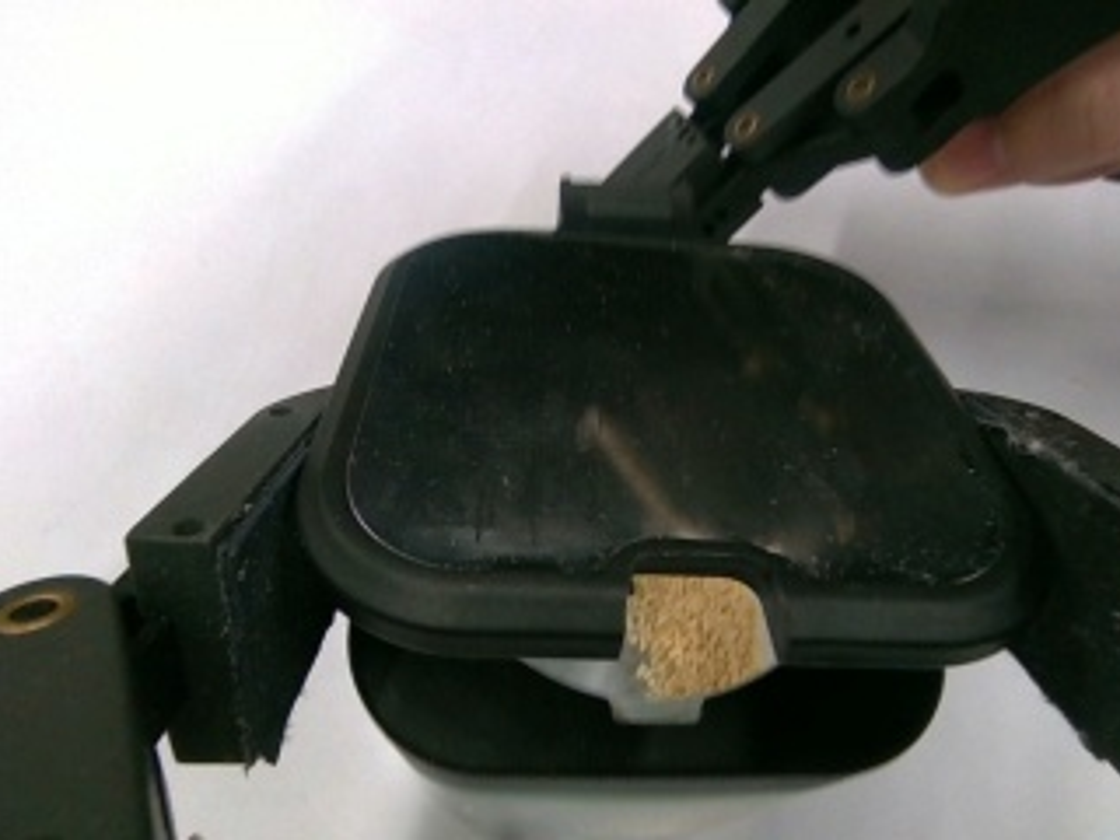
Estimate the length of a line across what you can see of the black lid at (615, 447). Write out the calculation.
Actual size ≈ 7.3 cm
Edge pixels: (318, 439), (993, 459)
Apparent size = √((993 − 318)² + (459 − 439)²) = 675 px
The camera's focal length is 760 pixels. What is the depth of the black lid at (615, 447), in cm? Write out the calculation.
Depth = focal length × actual size / apparent size = 760 × 7.3 / 675 = 8.2 cm
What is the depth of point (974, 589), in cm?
7.4
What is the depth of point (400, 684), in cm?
7.8
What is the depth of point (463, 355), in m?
0.090
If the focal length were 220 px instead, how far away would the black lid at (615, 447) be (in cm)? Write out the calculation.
Depth = focal length × actual size / apparent size = 220 × 7.3 / 675 = 2.4 cm
